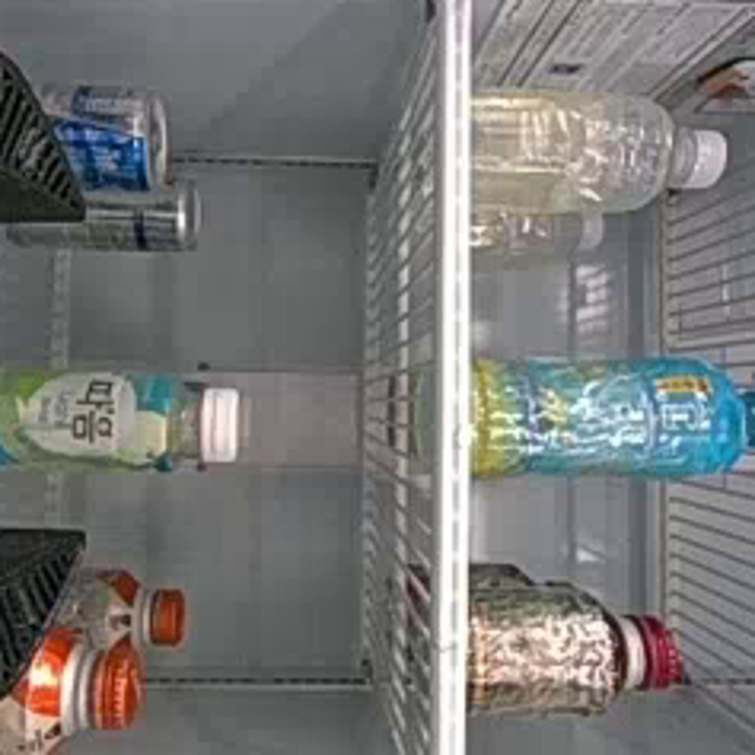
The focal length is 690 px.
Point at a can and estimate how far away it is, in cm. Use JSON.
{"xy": [106, 119], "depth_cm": 34.7}
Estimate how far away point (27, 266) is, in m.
0.561
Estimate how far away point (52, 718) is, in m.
0.328
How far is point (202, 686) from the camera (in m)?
0.614
